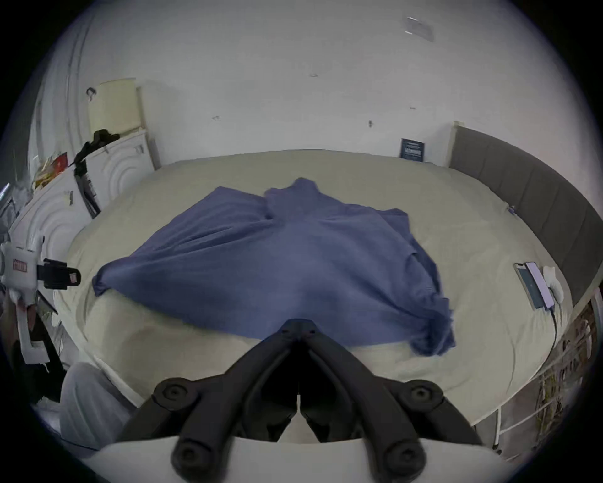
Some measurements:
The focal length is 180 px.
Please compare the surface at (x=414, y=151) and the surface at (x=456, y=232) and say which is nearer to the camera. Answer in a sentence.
Between the surface at (x=414, y=151) and the surface at (x=456, y=232), the lens is nearest to the surface at (x=456, y=232).

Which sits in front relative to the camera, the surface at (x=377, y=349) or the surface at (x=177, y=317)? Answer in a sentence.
Between the surface at (x=377, y=349) and the surface at (x=177, y=317), the lens is nearest to the surface at (x=377, y=349).

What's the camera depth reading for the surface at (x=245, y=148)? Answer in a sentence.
The surface at (x=245, y=148) lies at roughly 104.6 cm from the camera.

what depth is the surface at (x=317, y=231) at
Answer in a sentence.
The estimated depth of the surface at (x=317, y=231) from the camera is 29.8 cm.

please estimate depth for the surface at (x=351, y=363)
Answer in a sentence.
The surface at (x=351, y=363) appears at a camera distance of 6.2 cm.

